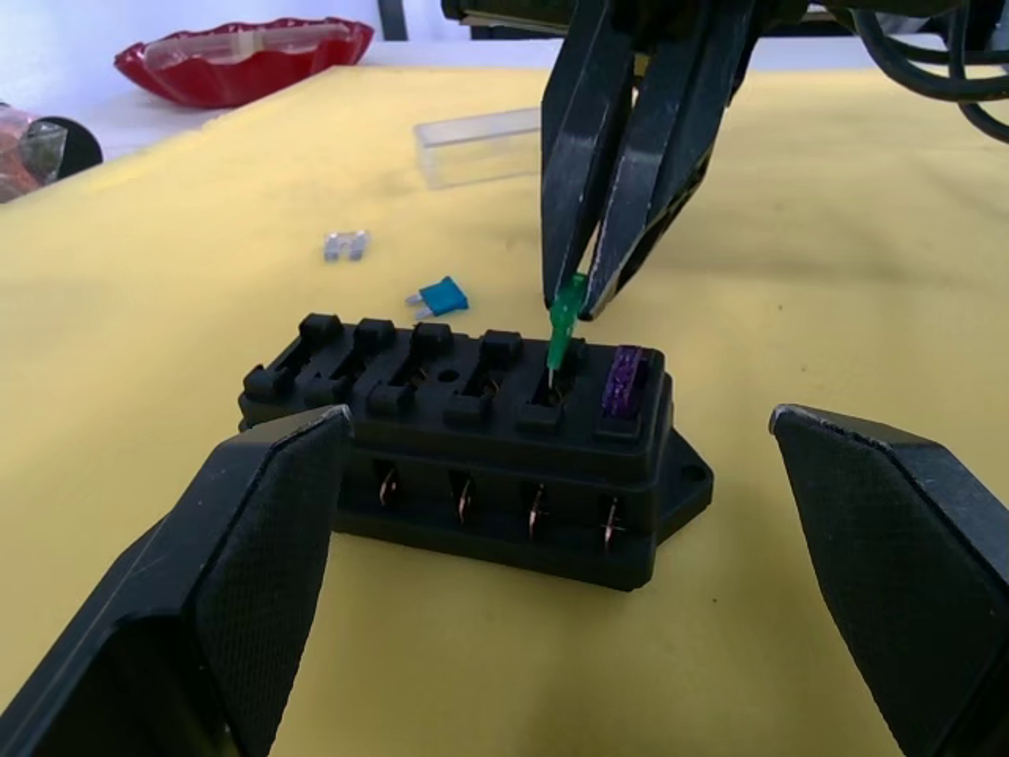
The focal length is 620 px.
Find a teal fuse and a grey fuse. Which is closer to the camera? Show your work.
Teal fuse: pixel (443, 294), depth ~ 22.2 cm
Grey fuse: pixel (344, 243), depth ~ 26.7 cm
Depths: 22.2 < 26.7
Closer to the camera: teal fuse
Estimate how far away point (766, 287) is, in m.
0.210
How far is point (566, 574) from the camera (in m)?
0.126
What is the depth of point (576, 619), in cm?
12.1
